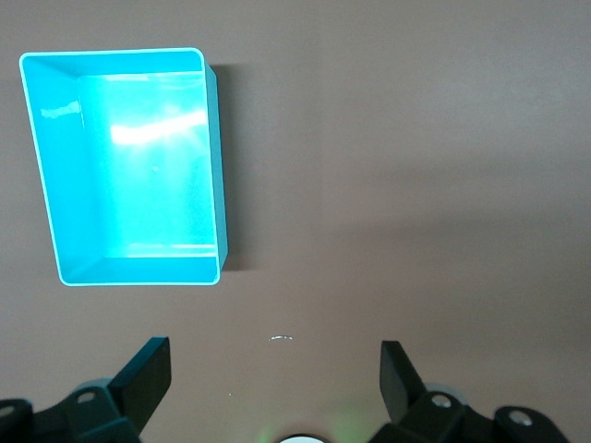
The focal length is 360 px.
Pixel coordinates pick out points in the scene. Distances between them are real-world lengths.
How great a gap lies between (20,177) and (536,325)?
3.055 ft

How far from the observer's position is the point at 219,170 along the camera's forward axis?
0.560 metres

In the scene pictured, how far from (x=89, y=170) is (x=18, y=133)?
12.7 centimetres

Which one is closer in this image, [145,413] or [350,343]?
[145,413]

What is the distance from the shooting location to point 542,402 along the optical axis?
2.220ft

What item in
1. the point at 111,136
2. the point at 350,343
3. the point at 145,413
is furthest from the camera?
the point at 350,343

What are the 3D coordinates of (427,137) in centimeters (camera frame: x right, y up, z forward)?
(20.4, 13.9, 56.6)

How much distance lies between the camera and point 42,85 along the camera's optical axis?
489 mm

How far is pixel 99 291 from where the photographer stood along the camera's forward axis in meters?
0.640

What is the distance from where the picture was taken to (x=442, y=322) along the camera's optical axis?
64.1 centimetres

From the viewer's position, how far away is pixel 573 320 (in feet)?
2.083

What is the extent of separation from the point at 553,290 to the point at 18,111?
94.7 cm

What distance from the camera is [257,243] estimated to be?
61.3cm

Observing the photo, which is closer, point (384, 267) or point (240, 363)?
point (384, 267)

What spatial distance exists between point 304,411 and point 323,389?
0.206ft

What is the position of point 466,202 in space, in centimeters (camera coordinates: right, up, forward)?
(27.8, 3.8, 58.9)

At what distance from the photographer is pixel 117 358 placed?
0.672m
